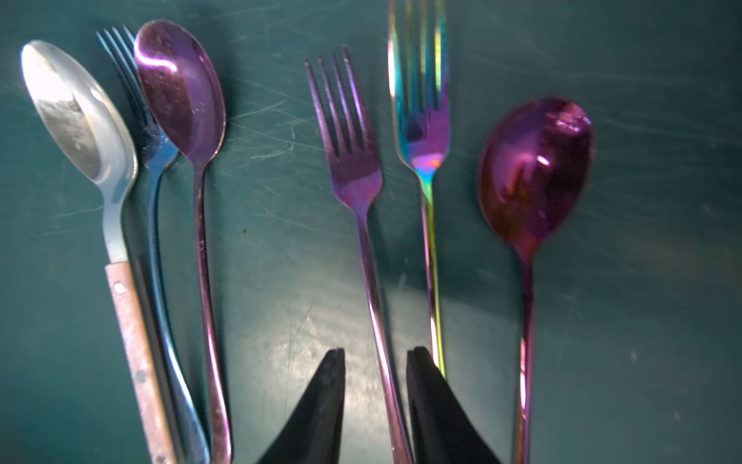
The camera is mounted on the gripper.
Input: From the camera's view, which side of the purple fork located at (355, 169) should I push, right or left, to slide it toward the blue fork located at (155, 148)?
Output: right
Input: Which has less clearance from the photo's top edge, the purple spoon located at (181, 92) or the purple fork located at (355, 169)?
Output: the purple spoon
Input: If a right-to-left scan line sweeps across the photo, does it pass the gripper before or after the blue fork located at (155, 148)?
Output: before
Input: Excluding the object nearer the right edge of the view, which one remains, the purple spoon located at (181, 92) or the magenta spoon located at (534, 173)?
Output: the purple spoon
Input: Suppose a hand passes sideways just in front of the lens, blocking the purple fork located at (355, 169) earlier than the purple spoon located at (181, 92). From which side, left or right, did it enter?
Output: right
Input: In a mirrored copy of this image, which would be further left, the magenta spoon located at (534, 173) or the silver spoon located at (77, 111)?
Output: the magenta spoon
